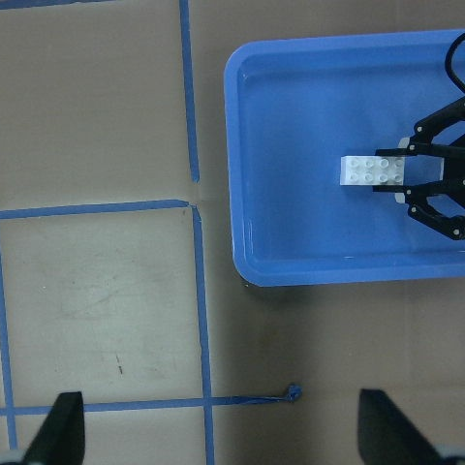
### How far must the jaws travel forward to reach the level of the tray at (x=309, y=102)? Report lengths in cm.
37.4

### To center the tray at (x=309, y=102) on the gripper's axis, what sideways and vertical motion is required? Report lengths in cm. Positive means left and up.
[-12.2, 16.7]

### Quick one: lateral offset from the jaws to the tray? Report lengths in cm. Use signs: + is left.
-12.2

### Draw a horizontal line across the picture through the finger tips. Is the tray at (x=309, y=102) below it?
no

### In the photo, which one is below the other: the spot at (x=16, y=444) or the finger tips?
the spot at (x=16, y=444)

